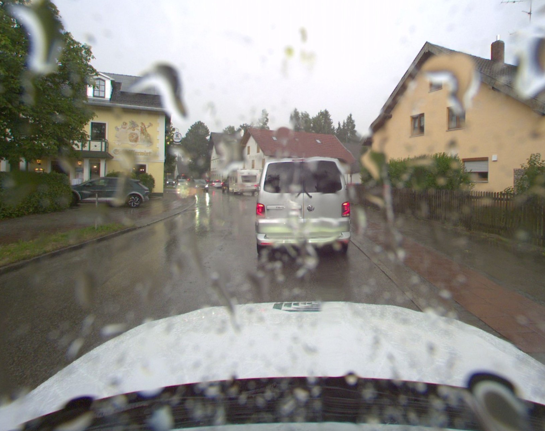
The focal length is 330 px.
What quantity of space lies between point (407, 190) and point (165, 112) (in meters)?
20.6

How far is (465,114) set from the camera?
575 inches

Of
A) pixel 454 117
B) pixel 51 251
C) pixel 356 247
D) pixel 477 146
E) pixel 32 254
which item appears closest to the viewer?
pixel 356 247

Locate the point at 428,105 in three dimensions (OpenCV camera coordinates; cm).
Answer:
(854, -594, 1667)

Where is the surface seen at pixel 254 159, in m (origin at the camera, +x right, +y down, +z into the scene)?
(-2.65, -8.66, 50.27)

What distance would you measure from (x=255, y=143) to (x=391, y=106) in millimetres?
32505

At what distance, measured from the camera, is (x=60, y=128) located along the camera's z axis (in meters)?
11.9

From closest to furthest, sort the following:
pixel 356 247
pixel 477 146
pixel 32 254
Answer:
1. pixel 356 247
2. pixel 32 254
3. pixel 477 146

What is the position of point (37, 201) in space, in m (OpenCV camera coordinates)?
(-8.99, -0.59, 13.29)

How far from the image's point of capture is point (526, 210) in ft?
20.7

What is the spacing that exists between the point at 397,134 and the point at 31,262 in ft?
60.1

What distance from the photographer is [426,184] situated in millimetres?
10354

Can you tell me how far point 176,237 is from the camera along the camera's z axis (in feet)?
30.8

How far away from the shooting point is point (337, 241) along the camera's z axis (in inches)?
236

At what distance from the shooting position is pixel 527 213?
624 centimetres

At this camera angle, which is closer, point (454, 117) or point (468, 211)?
point (468, 211)

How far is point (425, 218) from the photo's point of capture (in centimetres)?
1049

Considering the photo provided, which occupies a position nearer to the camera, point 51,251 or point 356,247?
point 356,247

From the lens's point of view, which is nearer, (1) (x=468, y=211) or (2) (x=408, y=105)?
(1) (x=468, y=211)

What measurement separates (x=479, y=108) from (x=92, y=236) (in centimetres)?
1615

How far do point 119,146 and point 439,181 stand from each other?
22915 millimetres

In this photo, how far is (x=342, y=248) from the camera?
5.94 m

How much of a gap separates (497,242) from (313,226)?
4.37m
